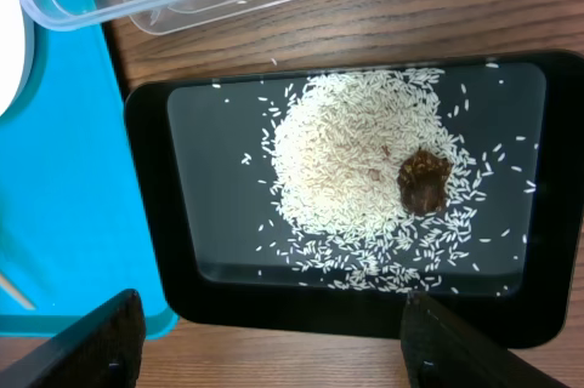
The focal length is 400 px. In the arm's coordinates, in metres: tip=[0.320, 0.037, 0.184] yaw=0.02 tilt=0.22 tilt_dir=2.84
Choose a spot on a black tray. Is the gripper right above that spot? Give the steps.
Black tray: at (194, 131)
Going straight down, the gripper lands at: (329, 125)
Error right in the picture ≈ -0.097 m
Error up in the picture ≈ -0.011 m
Picture right, in the arm's axes = (cos(yaw), sin(yaw)) = (cos(0.02), sin(0.02)) = (1.000, 0.020)
Picture up, in the arm's axes = (-sin(yaw), cos(yaw)) = (-0.020, 1.000)
Move = error right × picture right + error up × picture up = -0.097 × (1.000, 0.020) + (-0.011) × (-0.020, 1.000) = (-0.097, -0.013) m
Target = tip + move = (0.320, 0.037) + (-0.097, -0.013) = (0.223, 0.024) m
Length of the move = √((-0.097)² + (-0.013)²) = 0.098 m
Lined up (within 0.02 m)? 0.098 ≥ 0.02, so no
